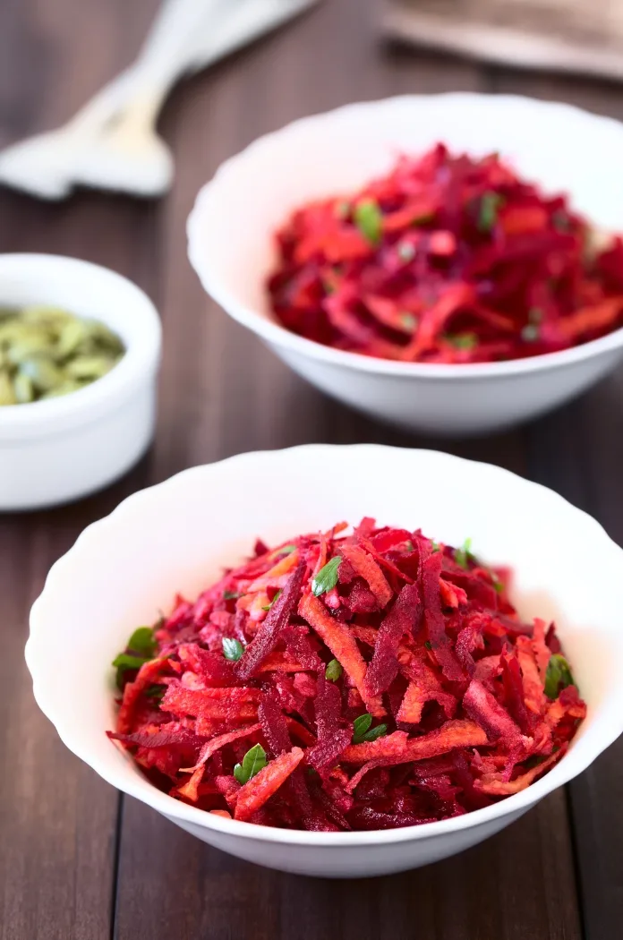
> What gripper opening do I need for the grated beet located at (347, 689), in inches?
4 inches.
> What distance is the grated beet located at (347, 689) from the camera at, in inches?
17 inches.
